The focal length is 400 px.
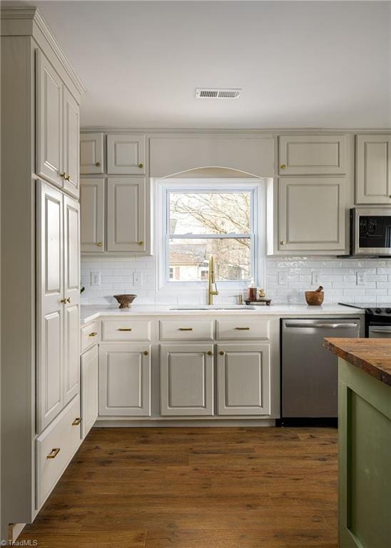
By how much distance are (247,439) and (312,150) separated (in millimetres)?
2451

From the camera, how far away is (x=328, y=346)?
5.61 feet

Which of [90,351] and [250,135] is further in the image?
[250,135]

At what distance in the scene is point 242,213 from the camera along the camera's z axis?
384 centimetres

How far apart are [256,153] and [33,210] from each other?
220 cm

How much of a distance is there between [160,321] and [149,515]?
1.44 m

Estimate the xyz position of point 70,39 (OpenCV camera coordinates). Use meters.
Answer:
(-0.67, -1.26, 2.12)

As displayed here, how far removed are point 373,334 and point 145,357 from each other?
1812 mm

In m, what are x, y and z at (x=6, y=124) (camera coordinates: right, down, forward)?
(-0.86, -0.68, 1.81)

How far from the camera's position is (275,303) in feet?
12.2

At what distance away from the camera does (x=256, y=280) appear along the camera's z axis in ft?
12.4

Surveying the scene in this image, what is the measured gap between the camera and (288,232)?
11.3ft

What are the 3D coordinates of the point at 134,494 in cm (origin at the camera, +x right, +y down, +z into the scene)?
(-34, 124, 222)

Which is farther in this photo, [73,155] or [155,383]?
[155,383]

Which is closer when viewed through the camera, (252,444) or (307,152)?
(252,444)

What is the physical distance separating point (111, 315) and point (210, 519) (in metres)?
1.65

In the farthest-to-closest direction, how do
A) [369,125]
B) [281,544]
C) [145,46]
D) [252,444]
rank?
[369,125], [252,444], [145,46], [281,544]

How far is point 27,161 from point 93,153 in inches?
66.0

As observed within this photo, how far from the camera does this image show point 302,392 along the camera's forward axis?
3146 millimetres

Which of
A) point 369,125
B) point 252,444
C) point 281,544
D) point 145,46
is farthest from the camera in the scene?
point 369,125

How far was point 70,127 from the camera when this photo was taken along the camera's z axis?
241 centimetres

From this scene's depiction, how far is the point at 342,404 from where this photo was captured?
1671 mm

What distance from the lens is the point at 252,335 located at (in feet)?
10.4
